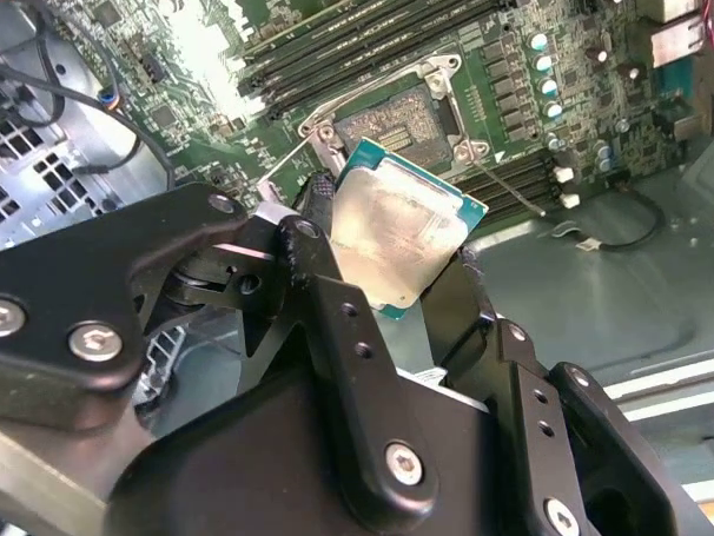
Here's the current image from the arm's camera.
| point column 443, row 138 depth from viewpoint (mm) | 283 |
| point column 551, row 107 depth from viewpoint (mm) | 266 |
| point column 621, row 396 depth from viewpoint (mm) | 198 |
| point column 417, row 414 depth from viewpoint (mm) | 82 |
